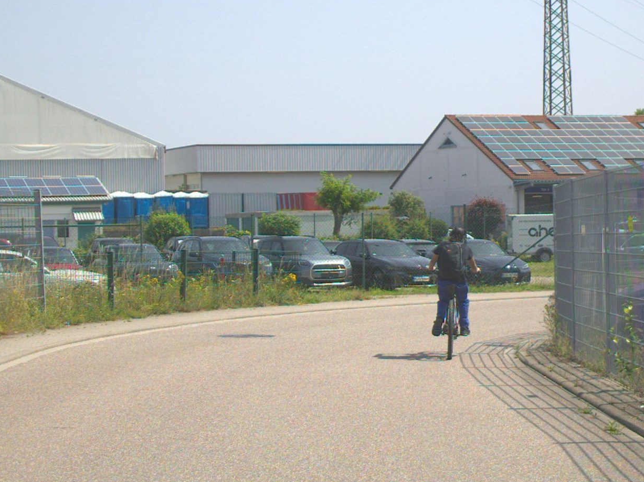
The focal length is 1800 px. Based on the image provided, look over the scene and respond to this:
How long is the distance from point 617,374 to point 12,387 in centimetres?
605

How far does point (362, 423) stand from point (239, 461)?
2.44 m

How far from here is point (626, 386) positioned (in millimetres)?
17145

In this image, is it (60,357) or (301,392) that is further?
(60,357)

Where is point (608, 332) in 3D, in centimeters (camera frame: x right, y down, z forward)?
(307, 98, 1919)

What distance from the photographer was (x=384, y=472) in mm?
11265

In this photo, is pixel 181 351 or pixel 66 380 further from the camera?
pixel 181 351

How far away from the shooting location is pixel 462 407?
15.3m

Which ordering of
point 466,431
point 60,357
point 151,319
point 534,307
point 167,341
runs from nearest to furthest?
point 466,431 < point 60,357 < point 167,341 < point 151,319 < point 534,307

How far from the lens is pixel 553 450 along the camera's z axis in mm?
12398

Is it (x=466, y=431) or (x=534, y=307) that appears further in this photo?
(x=534, y=307)

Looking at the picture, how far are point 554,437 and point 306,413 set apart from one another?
2421 millimetres

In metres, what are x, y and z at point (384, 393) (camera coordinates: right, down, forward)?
(0.58, 1.41, 16.65)

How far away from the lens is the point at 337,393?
1675 centimetres

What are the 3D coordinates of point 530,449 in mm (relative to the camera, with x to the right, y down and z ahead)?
(1448, 1441, 12433)

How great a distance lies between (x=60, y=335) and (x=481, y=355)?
607 cm

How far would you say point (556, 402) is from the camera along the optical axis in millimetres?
15850

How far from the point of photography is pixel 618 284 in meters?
18.1

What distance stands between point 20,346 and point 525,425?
32.9 feet

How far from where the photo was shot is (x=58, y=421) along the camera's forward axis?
14028 mm

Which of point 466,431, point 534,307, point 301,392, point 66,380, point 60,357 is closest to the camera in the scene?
point 466,431

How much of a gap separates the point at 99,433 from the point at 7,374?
5.51 m

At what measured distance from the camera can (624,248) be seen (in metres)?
17.9
